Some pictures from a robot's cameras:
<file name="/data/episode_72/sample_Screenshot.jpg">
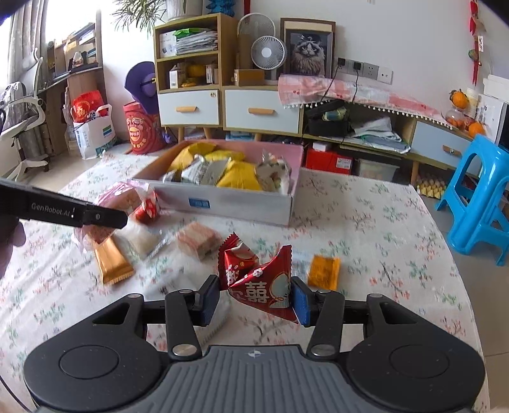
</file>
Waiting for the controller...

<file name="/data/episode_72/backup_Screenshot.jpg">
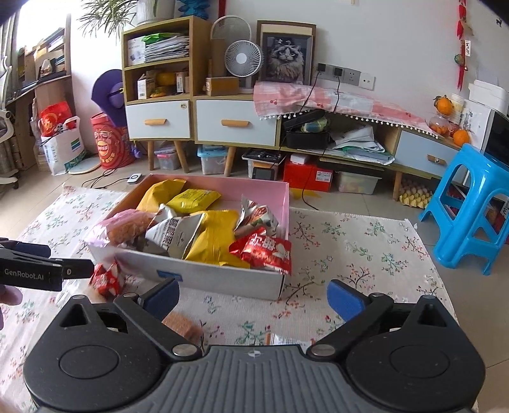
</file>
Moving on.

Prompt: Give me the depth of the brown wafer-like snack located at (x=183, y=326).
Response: It's about 20.0 cm away.

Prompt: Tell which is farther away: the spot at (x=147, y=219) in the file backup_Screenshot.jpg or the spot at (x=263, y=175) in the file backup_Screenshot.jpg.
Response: Looks like the spot at (x=263, y=175) in the file backup_Screenshot.jpg.

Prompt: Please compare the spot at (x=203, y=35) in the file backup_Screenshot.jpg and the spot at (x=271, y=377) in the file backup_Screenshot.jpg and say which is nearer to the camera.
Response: I'd say the spot at (x=271, y=377) in the file backup_Screenshot.jpg.

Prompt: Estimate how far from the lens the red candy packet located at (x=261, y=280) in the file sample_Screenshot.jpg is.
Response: Around 11.9 cm.

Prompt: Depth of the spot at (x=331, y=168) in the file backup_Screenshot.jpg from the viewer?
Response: Estimated at 101.8 cm.

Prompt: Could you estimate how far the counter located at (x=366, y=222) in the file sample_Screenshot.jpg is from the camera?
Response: Its depth is about 32.4 cm.

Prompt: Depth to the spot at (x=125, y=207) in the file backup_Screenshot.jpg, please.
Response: Its depth is about 32.7 cm.

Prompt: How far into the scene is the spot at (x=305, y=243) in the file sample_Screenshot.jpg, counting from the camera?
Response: Somewhere near 28.7 cm.

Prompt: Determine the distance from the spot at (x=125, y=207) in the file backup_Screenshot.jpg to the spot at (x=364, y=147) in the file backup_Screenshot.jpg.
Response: 95.5 cm

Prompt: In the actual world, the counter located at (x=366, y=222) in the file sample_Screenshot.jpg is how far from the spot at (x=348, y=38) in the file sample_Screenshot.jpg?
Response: The distance is about 116.7 cm.

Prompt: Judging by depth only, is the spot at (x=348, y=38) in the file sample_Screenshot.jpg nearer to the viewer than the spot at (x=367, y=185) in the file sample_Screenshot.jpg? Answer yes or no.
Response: No.

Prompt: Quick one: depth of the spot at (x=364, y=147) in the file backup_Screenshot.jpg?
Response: About 92.2 cm.

